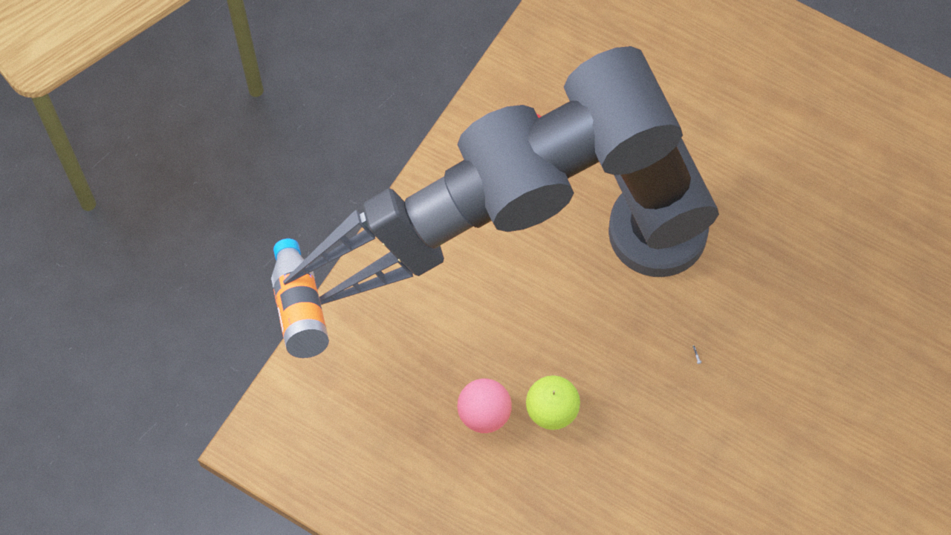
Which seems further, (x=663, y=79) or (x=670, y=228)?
(x=663, y=79)

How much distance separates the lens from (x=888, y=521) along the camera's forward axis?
90.61 inches

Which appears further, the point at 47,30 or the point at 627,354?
the point at 47,30

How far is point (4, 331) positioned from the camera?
339.6 centimetres

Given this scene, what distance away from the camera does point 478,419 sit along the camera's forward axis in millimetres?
2302

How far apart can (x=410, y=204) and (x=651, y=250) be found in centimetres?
41.8

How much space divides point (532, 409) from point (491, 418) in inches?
2.08

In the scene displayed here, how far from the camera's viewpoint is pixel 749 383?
2.375 m

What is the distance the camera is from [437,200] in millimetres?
2106

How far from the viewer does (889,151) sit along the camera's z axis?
8.212 feet

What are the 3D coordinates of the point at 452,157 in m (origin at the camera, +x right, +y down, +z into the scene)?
(-0.030, -0.145, 2.506)

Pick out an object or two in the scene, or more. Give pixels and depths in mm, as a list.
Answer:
- ball (484,406): 2297 mm

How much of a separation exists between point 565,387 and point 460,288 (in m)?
0.210

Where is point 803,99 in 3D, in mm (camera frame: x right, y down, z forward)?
(437, -223, 2535)

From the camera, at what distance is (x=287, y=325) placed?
2.131 m

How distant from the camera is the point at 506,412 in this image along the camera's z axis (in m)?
2.311

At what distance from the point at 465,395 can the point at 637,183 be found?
0.336 meters

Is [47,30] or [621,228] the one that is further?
[47,30]
